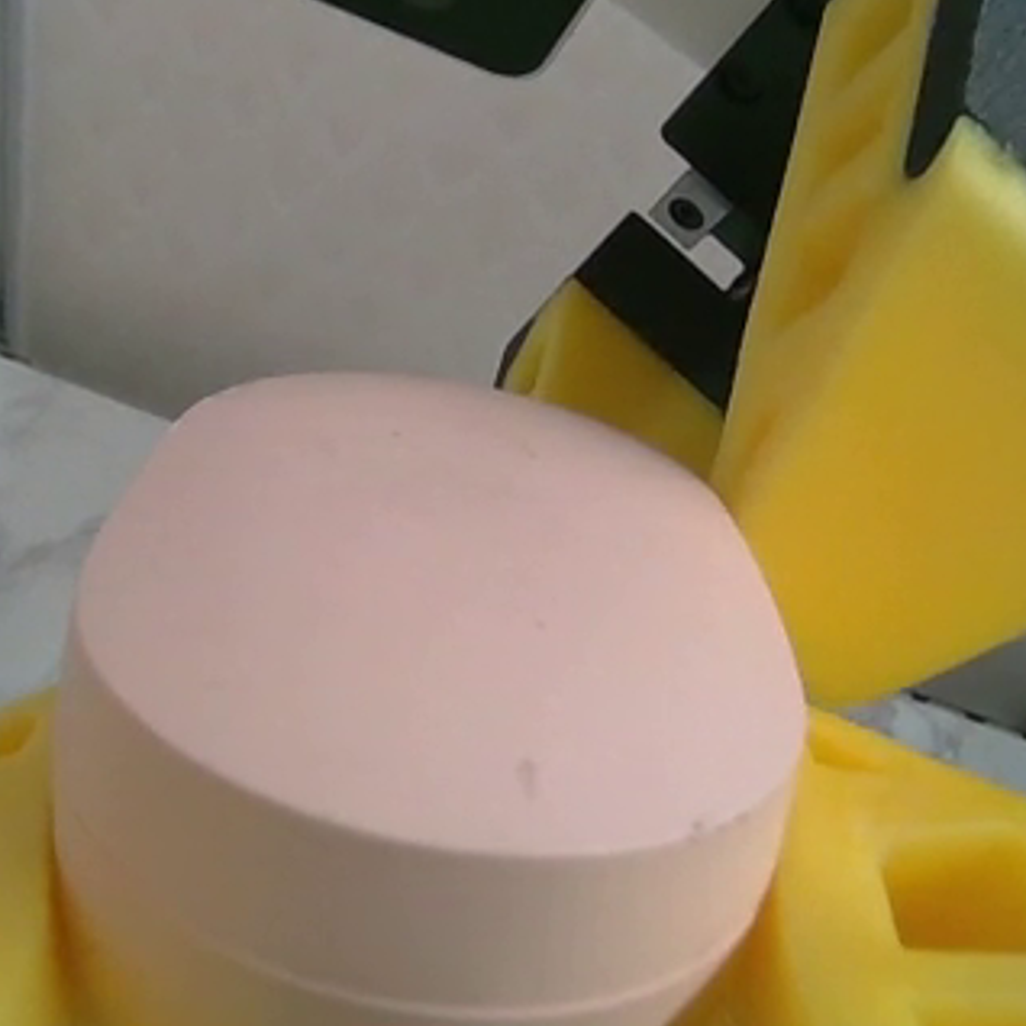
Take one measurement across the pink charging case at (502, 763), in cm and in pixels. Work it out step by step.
Actual size ≈ 3.6 cm
Endpoints: (56, 763), (795, 763)
Size in the image = 795 - 56 = 739 px
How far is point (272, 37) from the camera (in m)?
0.748
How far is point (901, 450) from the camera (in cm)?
8.5
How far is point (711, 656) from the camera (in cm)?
6.5
